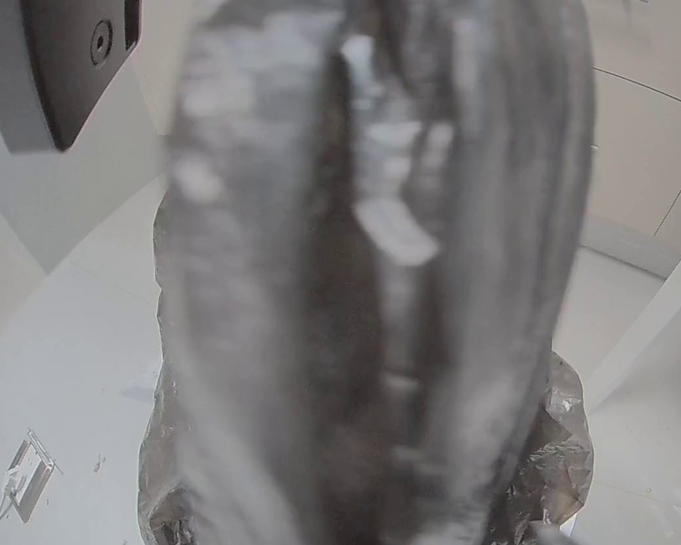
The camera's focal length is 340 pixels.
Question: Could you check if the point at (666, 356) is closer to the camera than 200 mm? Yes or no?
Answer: no

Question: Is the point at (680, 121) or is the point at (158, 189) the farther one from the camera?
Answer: point at (158, 189)

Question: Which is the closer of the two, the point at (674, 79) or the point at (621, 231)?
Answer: point at (674, 79)

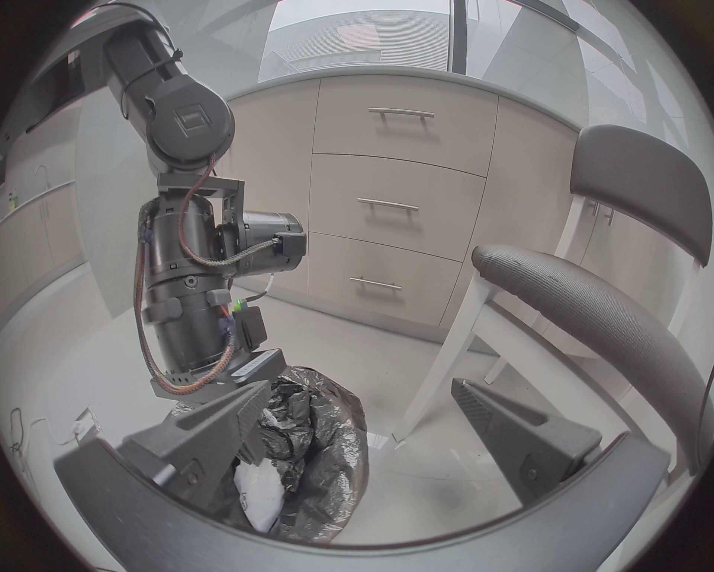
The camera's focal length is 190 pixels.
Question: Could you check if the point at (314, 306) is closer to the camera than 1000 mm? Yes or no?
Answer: yes

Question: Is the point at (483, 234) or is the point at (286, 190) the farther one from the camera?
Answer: point at (286, 190)

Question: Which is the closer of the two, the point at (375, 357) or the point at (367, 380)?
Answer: point at (367, 380)

